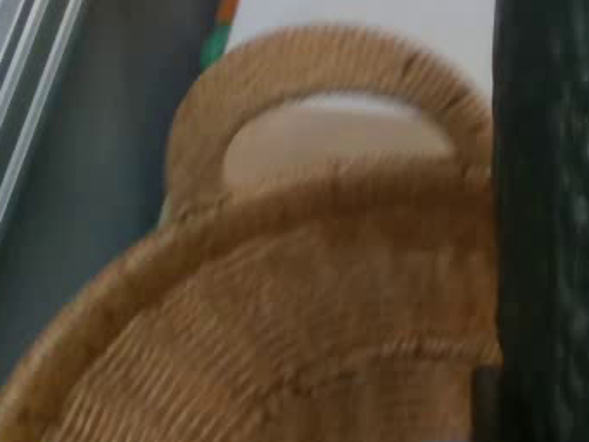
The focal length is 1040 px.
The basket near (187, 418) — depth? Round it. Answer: Looks like 37 cm.
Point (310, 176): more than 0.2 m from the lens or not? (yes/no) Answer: Yes.
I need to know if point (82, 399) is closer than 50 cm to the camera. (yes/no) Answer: Yes.
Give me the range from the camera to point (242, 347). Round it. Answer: Approximately 37 cm.
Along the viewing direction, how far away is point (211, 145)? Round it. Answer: 38 cm, roughly.
